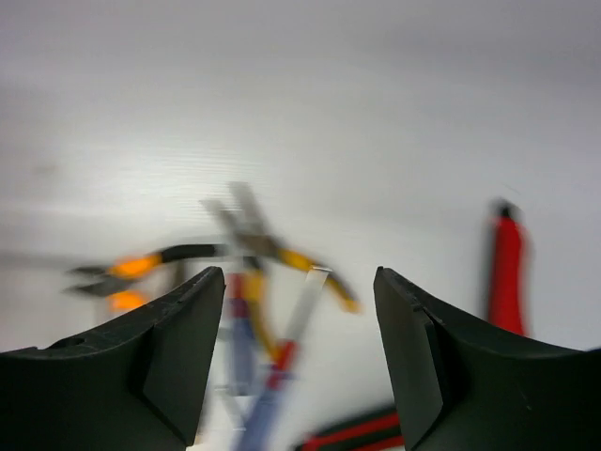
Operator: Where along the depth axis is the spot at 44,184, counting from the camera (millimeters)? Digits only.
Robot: 334
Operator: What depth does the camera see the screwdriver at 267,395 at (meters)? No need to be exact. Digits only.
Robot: 0.32
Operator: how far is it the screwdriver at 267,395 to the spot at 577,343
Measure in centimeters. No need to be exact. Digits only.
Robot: 29
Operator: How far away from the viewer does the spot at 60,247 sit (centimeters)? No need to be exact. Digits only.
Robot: 33
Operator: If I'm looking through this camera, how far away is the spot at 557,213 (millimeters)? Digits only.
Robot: 350
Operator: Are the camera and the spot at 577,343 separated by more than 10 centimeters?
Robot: Yes
